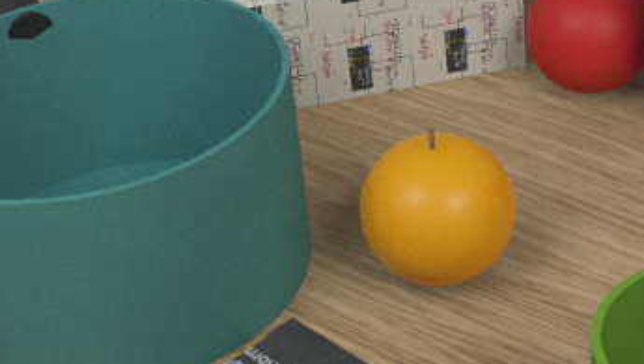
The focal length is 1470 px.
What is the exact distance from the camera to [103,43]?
69.0 centimetres

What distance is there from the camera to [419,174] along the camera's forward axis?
1.941 ft

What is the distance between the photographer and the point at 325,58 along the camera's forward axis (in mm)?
744

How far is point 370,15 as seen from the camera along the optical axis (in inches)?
28.94

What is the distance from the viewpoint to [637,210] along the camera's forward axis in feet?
2.137
